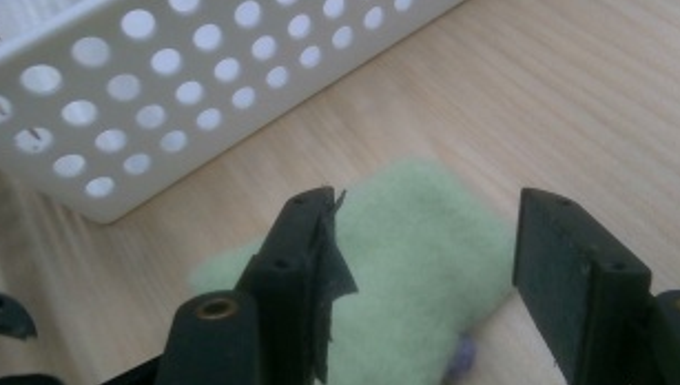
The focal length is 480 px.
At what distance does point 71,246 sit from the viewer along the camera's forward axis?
198 mm

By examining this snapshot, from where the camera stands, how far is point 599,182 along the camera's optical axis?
16.3 centimetres

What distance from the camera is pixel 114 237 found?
19.5 cm

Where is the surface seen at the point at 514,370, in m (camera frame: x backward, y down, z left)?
(-0.141, 0.054, -0.053)

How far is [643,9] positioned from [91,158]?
0.224m

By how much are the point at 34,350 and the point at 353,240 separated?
0.122 metres

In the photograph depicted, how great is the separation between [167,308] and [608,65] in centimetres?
19.3

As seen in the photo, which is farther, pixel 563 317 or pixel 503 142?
pixel 503 142

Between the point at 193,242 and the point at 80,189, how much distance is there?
0.042 metres

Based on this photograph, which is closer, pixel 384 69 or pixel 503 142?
pixel 503 142

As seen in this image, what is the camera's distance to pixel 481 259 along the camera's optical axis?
146 mm

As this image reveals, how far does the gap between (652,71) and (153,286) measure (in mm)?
208

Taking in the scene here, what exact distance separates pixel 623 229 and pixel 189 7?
15.4 centimetres

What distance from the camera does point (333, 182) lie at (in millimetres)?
186

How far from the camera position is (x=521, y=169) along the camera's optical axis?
0.172 m

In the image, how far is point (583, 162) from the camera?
16.7cm

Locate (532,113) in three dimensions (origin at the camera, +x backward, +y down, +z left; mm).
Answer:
(-182, -31, -75)

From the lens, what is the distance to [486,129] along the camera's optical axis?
0.600 ft

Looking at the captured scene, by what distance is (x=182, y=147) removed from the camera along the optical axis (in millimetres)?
186

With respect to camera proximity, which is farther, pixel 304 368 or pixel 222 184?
pixel 222 184

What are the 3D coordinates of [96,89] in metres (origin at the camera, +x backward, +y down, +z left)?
(-0.149, -0.031, 0.072)

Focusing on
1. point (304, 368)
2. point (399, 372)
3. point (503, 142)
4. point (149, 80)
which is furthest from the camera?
point (503, 142)

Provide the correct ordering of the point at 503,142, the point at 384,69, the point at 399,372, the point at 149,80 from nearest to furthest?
the point at 399,372 < the point at 149,80 < the point at 503,142 < the point at 384,69
